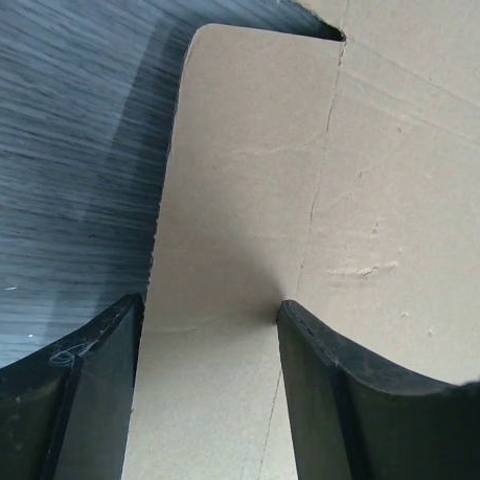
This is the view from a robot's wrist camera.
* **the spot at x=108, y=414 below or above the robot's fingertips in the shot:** Below
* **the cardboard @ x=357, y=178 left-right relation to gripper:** Right
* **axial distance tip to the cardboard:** 1.8 in
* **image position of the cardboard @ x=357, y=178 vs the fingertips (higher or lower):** Higher
